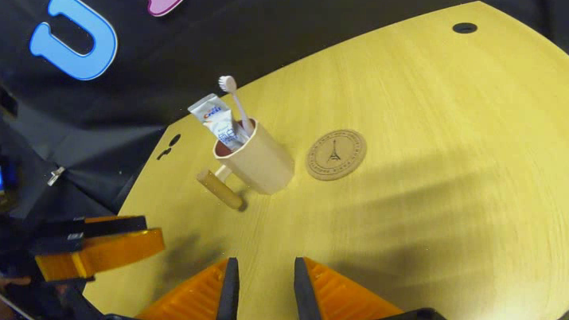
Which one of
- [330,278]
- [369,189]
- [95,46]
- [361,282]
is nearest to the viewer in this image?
[330,278]

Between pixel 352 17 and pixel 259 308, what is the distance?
63.7 centimetres

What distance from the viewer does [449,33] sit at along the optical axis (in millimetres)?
360

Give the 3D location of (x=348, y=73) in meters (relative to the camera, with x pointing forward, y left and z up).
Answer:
(0.460, -0.128, 0.186)

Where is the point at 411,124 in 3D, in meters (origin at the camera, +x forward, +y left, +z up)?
(0.300, -0.164, 0.049)

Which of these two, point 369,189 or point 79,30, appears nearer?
point 369,189

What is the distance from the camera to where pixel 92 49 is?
20.01 inches

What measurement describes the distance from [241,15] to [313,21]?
166 mm

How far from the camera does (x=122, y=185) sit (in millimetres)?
1091

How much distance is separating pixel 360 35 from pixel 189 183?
564mm

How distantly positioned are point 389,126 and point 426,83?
10.4 centimetres

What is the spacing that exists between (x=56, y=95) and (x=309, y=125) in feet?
3.008

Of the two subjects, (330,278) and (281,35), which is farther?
(281,35)

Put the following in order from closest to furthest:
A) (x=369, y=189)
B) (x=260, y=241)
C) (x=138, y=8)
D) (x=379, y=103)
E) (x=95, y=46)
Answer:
(x=369, y=189) → (x=260, y=241) → (x=379, y=103) → (x=138, y=8) → (x=95, y=46)

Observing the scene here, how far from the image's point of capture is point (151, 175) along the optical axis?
708mm

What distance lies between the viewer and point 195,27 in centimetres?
51.1

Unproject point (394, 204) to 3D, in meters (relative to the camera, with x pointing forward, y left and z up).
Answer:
(0.246, -0.114, -0.052)

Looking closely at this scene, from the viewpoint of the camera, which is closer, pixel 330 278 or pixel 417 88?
pixel 330 278

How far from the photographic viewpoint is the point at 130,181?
1.074 metres

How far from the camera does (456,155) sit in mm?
234

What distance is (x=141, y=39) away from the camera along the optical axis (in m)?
0.517

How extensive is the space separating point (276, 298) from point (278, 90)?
1.603 feet

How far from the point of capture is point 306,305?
0.323 feet
